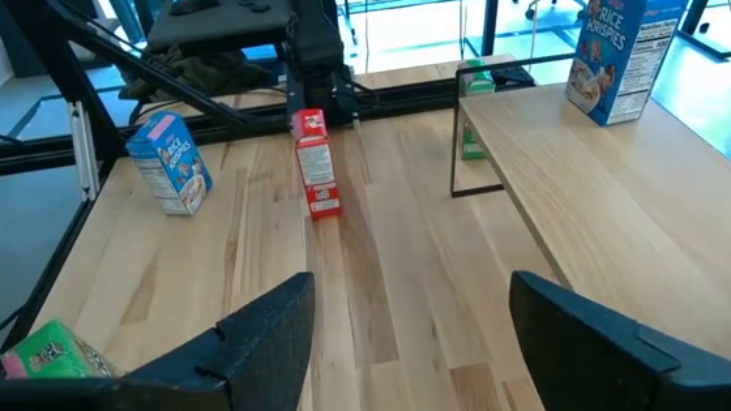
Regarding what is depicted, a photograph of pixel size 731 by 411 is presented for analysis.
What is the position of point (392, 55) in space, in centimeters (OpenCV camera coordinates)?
(19.0, -104.8, 297.8)

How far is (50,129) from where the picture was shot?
2691 mm

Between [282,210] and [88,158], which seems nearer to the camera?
[282,210]

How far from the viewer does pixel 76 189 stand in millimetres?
782

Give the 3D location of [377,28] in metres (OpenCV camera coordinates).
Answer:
(0.100, -1.398, 3.362)

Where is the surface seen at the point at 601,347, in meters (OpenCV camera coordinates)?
(0.038, 0.023, 0.066)

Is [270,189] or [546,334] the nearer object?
[546,334]

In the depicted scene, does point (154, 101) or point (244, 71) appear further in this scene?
point (244, 71)

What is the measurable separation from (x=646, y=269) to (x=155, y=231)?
57.3cm

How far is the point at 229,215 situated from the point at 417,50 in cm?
268.9

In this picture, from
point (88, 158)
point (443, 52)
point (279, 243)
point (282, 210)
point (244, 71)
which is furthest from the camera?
point (443, 52)

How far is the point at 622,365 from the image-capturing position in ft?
0.202

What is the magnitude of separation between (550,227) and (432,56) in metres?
2.784

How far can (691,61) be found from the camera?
8.468 ft

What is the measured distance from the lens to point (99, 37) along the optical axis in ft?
2.030

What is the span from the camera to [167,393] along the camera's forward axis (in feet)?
0.153

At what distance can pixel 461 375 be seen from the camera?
39.6cm

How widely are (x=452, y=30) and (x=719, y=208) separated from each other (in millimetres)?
3201

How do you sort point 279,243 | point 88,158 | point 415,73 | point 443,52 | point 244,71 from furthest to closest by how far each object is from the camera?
point 443,52 > point 244,71 > point 415,73 > point 88,158 > point 279,243

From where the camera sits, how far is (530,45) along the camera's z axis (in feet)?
9.437

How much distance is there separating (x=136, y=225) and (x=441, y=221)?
42.7 centimetres

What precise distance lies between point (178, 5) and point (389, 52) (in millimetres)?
2119

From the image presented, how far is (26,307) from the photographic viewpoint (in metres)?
0.510
